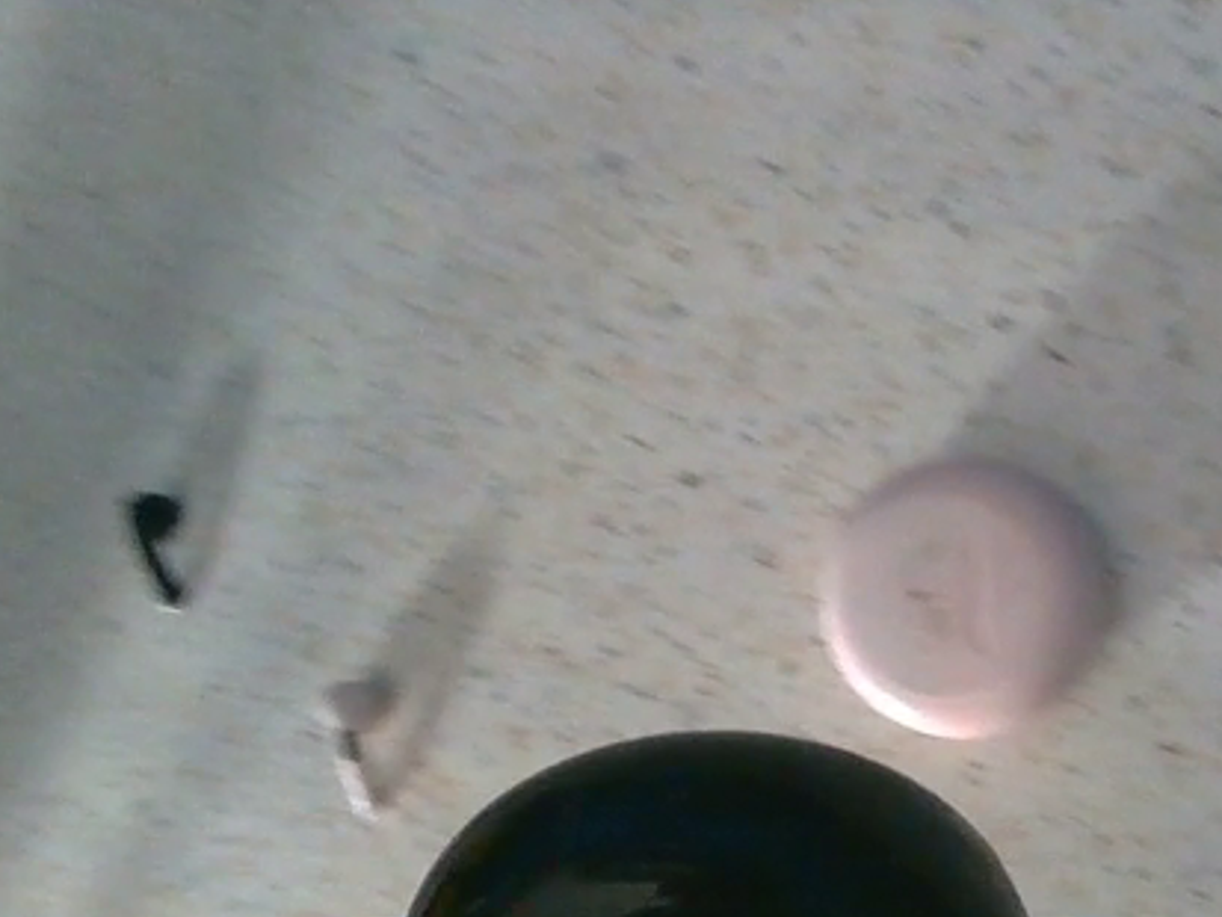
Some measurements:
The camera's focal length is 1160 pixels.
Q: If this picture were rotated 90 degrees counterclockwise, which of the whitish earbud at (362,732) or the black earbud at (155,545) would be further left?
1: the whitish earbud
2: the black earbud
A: 2
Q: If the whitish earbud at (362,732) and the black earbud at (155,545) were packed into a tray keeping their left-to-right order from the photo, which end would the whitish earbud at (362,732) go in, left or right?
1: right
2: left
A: 1
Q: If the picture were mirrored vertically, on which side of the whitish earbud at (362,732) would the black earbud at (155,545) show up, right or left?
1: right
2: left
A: 2
